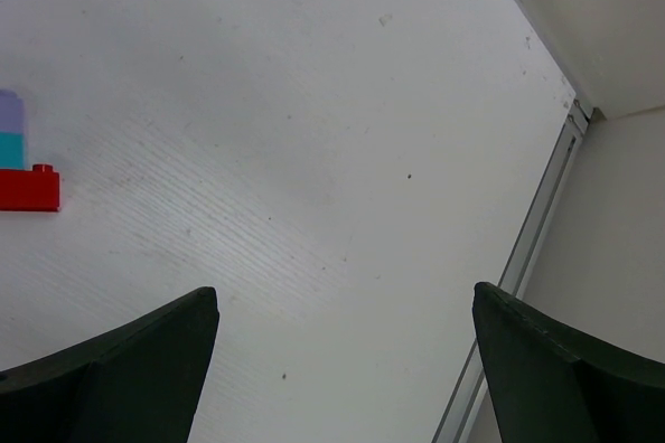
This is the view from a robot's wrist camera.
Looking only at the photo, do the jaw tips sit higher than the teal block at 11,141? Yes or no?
no
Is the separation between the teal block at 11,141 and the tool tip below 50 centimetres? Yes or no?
yes
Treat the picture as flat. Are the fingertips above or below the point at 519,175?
below
